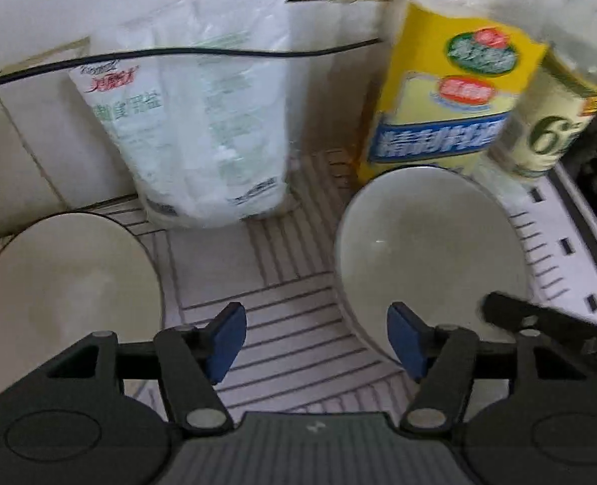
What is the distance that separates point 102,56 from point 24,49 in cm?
5.1

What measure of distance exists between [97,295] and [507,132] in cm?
28.9

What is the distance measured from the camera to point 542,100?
0.612ft

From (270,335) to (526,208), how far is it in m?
0.233

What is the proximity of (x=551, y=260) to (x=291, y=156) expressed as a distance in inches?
8.81

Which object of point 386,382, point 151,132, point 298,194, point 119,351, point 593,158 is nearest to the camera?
point 119,351

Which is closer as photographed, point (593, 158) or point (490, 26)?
point (490, 26)

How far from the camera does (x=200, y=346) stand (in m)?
0.097

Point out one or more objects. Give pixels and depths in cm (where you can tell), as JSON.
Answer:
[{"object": "yellow-labelled bottle", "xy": [451, 94], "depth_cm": 15.8}, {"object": "vinegar bottle", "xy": [561, 114], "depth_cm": 18.6}, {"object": "white bag", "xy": [204, 134], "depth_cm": 18.1}, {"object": "black cable", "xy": [59, 66]}]

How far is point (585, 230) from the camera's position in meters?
0.275

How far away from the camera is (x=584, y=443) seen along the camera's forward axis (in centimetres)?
4.4

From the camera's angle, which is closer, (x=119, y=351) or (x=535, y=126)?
(x=119, y=351)

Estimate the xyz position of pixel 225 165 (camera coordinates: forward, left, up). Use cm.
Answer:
(19.7, 3.9, 4.1)

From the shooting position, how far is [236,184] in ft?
0.685

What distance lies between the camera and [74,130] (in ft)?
0.618

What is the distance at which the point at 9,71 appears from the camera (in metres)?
0.137

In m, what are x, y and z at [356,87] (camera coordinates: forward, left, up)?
(0.231, -0.037, 0.101)

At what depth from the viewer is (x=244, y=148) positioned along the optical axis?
0.640ft
